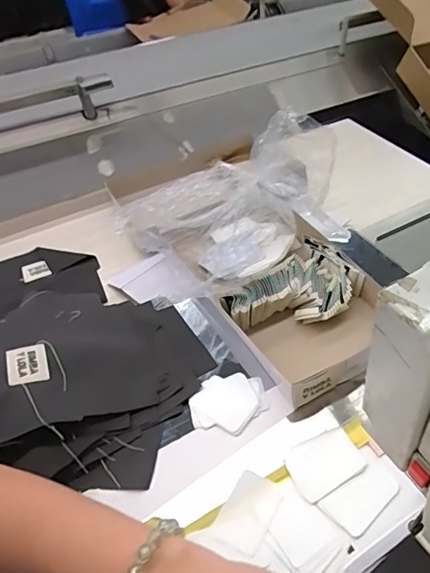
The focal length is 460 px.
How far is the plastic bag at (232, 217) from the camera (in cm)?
60.9
